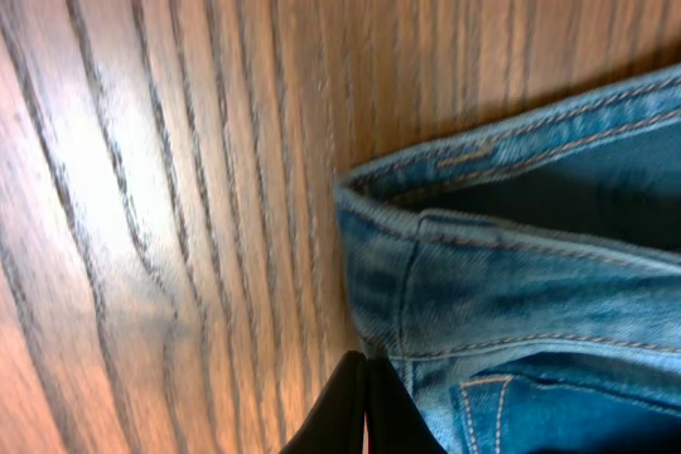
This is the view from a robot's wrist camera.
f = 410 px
Prompt: What's the lateral misalignment of the denim relative to the jaws (centimeters)?
Response: right 4.3 centimeters

Prompt: What's the approach-axis offset to the denim from the fingertips (centimeters)?
Response: 1.1 centimeters

